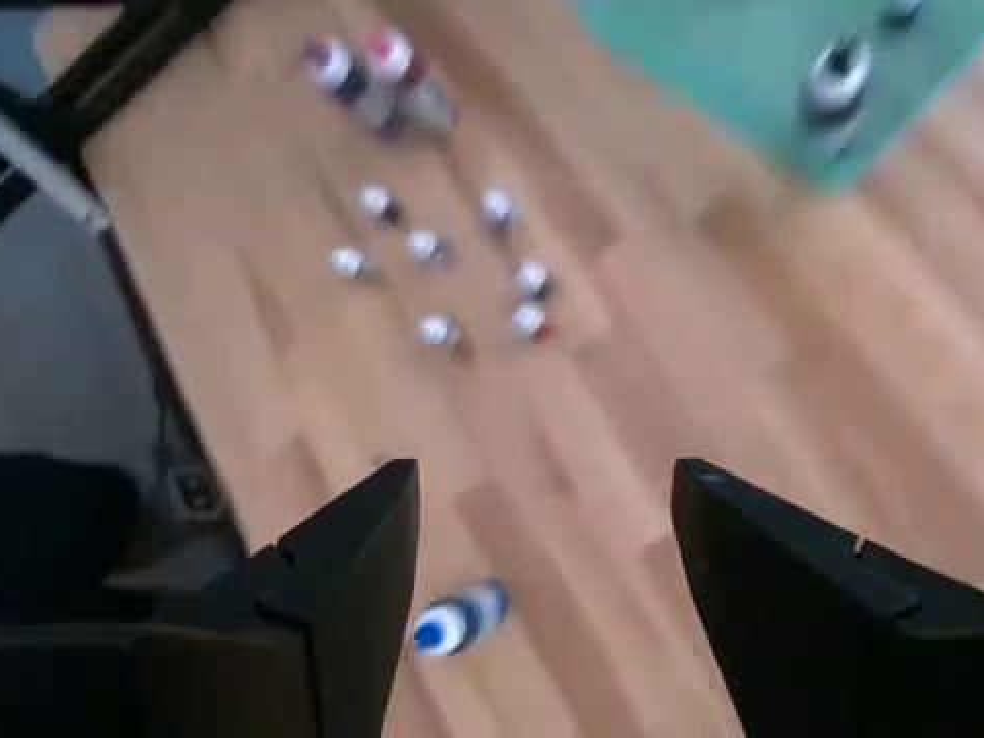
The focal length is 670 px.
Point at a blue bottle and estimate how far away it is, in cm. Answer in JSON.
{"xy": [464, 616], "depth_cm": 40.3}
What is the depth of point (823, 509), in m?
0.416
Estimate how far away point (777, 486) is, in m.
0.427
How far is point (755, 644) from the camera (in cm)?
8.0
